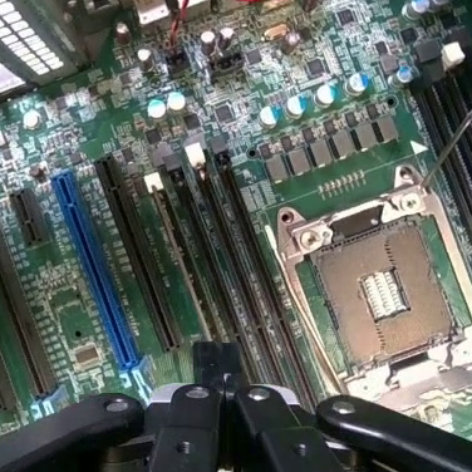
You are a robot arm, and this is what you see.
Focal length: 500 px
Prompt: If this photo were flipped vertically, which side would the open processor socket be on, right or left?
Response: Right

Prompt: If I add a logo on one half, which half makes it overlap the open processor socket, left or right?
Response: Right

